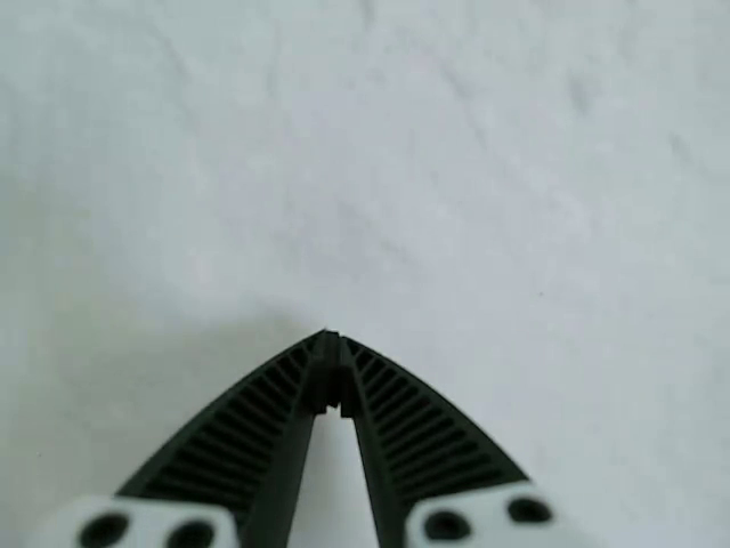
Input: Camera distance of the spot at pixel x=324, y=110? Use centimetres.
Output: 14.9 cm
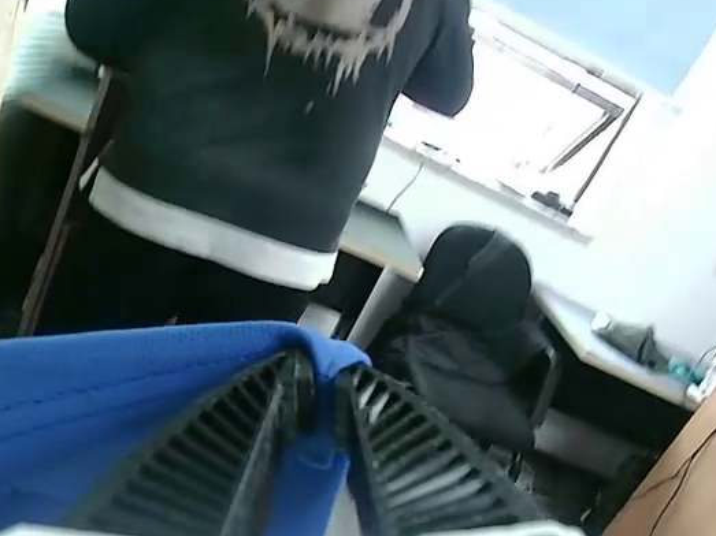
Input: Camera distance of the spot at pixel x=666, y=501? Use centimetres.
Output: 168.4 cm
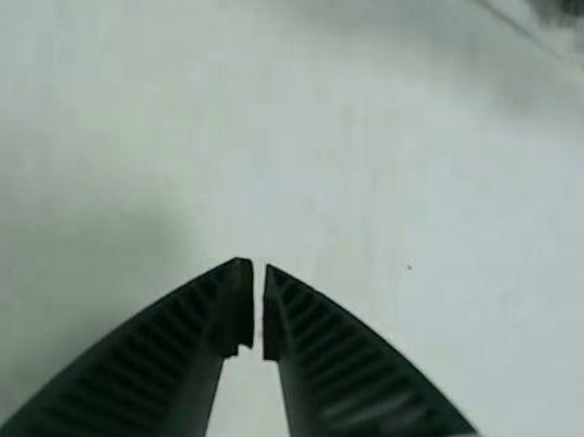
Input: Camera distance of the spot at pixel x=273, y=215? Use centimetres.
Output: 15.4 cm
